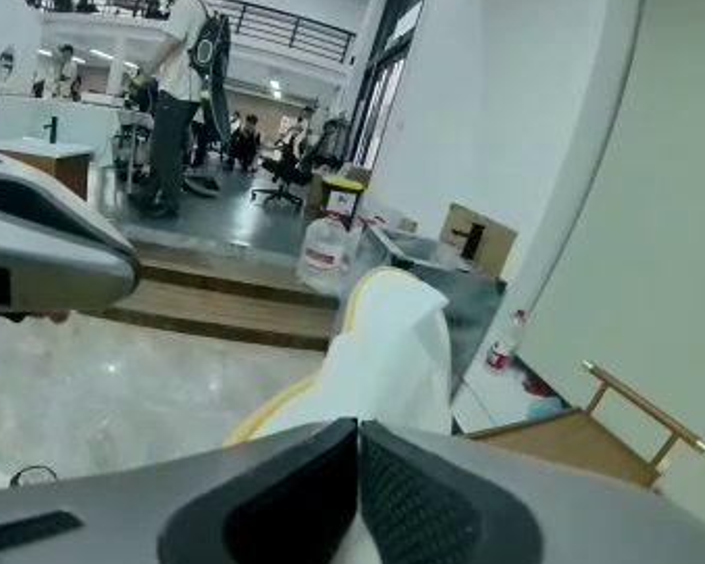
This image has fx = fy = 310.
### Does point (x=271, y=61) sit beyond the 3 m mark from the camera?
yes

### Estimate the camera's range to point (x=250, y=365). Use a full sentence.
Point (x=250, y=365) appears at a camera distance of 1.53 m.

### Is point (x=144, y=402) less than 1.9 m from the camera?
yes

